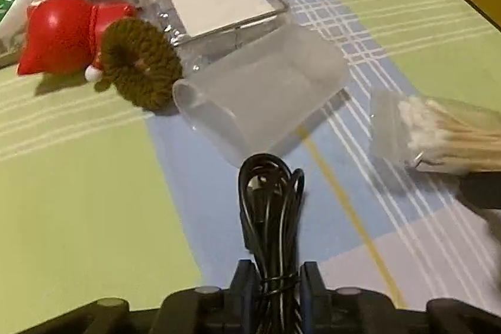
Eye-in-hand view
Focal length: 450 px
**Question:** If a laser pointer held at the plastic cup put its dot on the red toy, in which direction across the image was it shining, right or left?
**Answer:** left

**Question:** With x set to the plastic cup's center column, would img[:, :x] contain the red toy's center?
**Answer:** yes

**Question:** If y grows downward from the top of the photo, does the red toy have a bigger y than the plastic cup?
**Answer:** no

